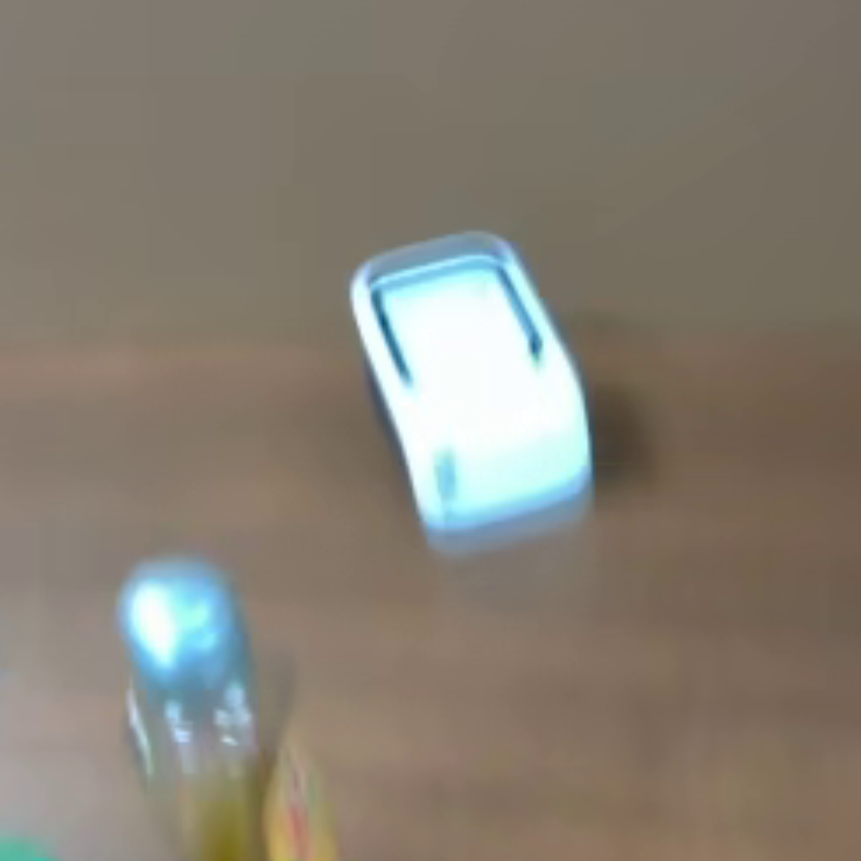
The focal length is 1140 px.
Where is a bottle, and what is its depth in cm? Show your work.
Location: (236, 792)
Edges: (161, 816), (307, 766)
Span in pixels = √((307 − 161)² + (816 − 766)²) = 154 px
True span ≈ 4.3 cm
Distance from the camera = focal length × true span / span in pixels = 1140 × 4.3 / 154 = 31.8 cm
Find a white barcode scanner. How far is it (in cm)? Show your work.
Location: (477, 379)
Edges: (430, 241), (526, 530)
Span in pixels = √((526 − 430)² + (530 − 241)²) = 305 px
True span ≈ 15.9 cm
Distance from the camera = focal length × true span / span in pixels = 1140 × 15.9 / 305 = 59.4 cm
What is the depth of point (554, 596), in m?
0.509
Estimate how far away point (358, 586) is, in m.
0.537
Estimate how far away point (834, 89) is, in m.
0.553
